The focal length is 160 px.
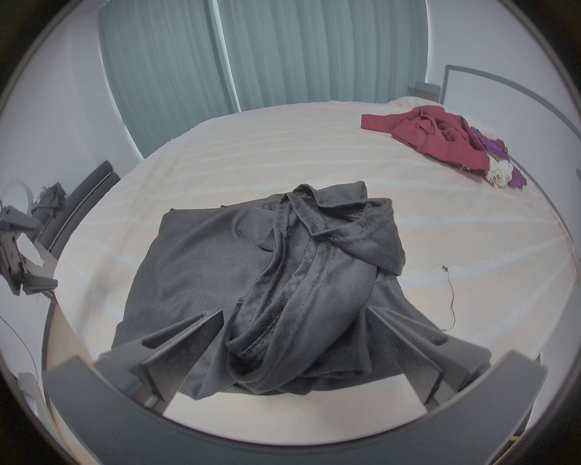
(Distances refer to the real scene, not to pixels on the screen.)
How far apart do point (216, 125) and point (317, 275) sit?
39.59 inches

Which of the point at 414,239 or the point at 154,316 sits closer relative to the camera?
the point at 154,316

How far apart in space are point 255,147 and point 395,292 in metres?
0.41

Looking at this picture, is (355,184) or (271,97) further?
(271,97)

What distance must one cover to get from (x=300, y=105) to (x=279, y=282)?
1126 millimetres

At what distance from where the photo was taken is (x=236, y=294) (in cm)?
11.8

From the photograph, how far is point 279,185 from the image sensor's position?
237 mm

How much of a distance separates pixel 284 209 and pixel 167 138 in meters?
2.21

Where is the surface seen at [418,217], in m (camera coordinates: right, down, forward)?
(0.166, -0.020, 0.168)

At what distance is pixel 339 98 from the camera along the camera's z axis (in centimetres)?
109.7

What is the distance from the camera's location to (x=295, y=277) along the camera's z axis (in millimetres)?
111

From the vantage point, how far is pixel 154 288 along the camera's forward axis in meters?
0.12

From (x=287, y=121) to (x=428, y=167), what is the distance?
51.2cm

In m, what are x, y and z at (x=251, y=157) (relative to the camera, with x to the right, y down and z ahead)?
(-0.086, -0.166, 0.323)

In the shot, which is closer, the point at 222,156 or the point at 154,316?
the point at 154,316

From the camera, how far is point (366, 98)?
3.470ft

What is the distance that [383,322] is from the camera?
6.8 cm

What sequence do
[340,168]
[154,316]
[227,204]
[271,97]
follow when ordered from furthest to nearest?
1. [271,97]
2. [340,168]
3. [227,204]
4. [154,316]

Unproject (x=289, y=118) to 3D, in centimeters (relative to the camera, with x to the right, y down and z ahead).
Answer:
(-0.3, -48.5, 57.5)

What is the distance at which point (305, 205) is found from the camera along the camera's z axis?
141mm

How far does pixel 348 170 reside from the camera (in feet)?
0.80

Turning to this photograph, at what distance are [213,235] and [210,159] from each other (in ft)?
1.02

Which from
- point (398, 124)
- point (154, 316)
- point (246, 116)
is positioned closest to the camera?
point (154, 316)
